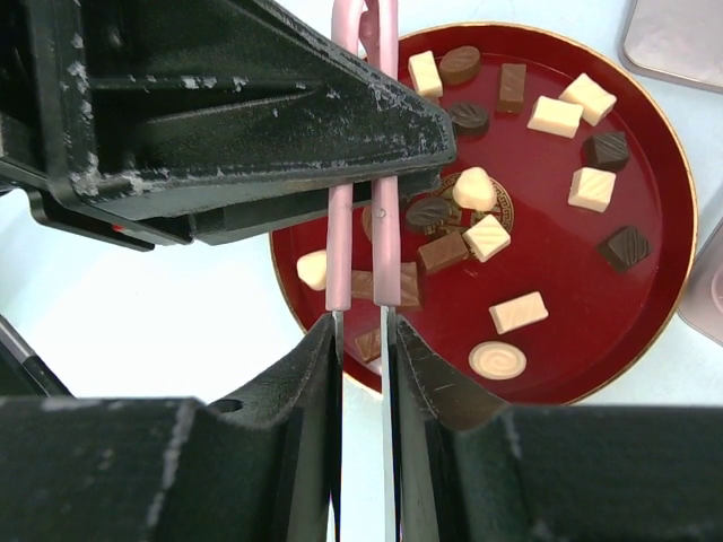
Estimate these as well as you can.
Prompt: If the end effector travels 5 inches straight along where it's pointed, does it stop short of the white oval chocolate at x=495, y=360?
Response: No

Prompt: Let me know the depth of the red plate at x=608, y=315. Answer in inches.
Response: About 12.3 inches

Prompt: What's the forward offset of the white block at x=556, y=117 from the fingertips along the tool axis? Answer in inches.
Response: About 8.6 inches

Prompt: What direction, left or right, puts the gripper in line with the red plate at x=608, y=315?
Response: Right

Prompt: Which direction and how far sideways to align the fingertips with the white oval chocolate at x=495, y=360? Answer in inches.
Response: Right 3.6 inches

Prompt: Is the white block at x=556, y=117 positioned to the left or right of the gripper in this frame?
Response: Right

